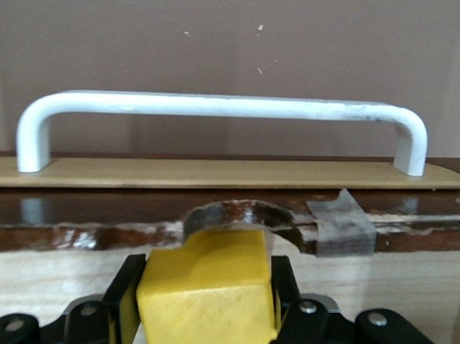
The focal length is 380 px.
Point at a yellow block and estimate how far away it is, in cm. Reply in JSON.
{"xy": [205, 304], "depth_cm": 13.2}
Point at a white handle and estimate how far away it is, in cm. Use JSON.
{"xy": [32, 131], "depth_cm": 13.5}
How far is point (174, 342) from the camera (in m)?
0.13
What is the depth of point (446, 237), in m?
0.12
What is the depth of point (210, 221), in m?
0.12
